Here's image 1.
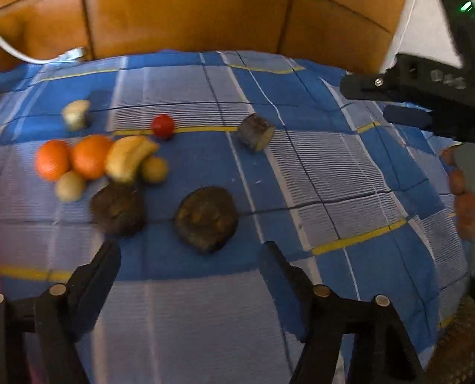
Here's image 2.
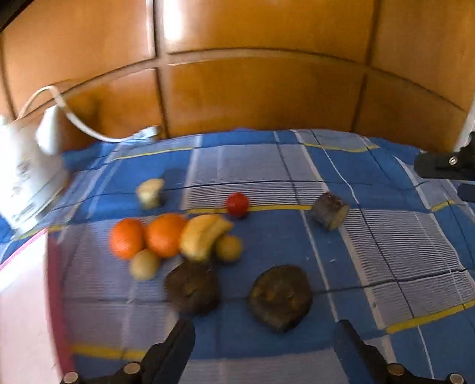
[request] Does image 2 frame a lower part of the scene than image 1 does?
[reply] No.
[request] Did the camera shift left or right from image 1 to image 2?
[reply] Left.
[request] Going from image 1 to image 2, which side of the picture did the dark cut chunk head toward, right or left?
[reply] Right.
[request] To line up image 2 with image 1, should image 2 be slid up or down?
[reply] Up.
